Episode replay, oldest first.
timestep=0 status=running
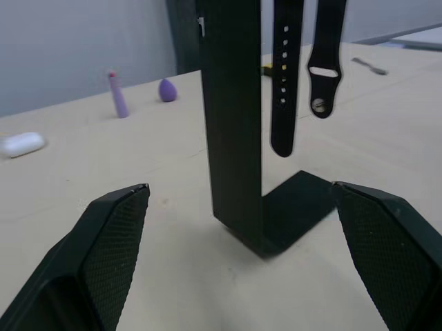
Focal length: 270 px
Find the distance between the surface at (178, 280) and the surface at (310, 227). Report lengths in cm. 10.5 cm.
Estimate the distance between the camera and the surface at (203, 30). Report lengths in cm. 14.0 cm.
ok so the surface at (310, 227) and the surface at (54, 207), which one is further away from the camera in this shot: The surface at (54, 207).
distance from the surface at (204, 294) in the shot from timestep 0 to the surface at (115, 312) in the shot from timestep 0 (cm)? 11.1 cm.
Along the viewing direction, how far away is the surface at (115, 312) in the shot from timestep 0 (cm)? 7.0 cm.
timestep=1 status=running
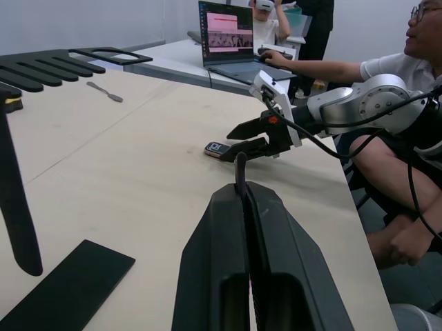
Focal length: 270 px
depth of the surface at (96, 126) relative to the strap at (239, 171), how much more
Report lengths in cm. 36.0 cm.
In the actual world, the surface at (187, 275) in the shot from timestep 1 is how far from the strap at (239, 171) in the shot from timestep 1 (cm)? 4.5 cm.
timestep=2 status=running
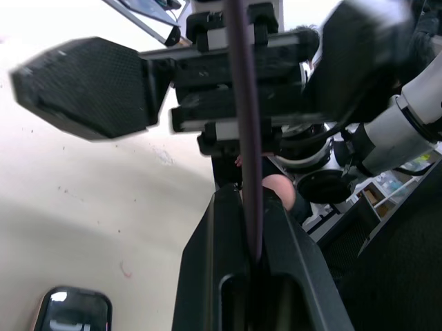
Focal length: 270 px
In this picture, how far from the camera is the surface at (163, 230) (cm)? 22.2 cm.
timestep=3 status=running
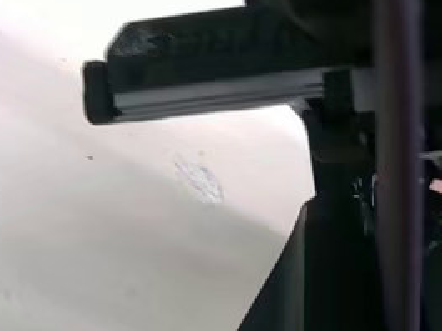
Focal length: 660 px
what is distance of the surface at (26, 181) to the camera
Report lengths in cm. 23.8 cm.
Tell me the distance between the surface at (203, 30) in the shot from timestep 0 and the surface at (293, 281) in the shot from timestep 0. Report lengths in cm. 15.9 cm.
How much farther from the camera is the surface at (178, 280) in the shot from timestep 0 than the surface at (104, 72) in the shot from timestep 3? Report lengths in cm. 6.5 cm.
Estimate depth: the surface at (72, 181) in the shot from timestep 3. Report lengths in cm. 25.2 cm.
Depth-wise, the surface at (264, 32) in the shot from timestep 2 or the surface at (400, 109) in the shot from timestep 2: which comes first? The surface at (264, 32) in the shot from timestep 2.
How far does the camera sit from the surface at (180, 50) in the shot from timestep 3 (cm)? 11.1 cm.
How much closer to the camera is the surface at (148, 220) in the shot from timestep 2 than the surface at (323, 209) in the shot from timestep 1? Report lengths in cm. 13.6 cm.
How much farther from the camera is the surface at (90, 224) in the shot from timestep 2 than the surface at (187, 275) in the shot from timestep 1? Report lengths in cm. 12.0 cm.
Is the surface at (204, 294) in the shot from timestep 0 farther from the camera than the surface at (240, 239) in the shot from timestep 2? Yes.
